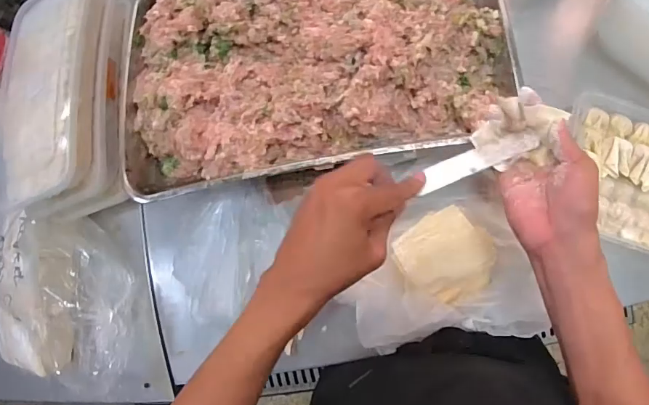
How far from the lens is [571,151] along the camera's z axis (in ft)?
1.02

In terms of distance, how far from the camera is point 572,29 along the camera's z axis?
52.5 centimetres

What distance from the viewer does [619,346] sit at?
0.909 feet

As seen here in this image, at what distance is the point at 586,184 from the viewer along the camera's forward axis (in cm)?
29.3

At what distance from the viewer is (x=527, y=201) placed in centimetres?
32.4

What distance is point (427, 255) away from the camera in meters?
0.47

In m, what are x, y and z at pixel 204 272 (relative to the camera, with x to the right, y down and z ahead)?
(-0.156, 0.083, 0.552)

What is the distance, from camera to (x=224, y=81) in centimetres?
50.9

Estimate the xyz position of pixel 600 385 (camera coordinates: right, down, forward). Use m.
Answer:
(0.215, 0.146, 0.285)

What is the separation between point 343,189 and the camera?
31.6 cm

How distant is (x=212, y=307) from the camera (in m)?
0.55

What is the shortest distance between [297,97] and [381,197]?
7.94 inches

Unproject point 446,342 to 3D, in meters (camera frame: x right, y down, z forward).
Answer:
(0.123, 0.145, 0.431)
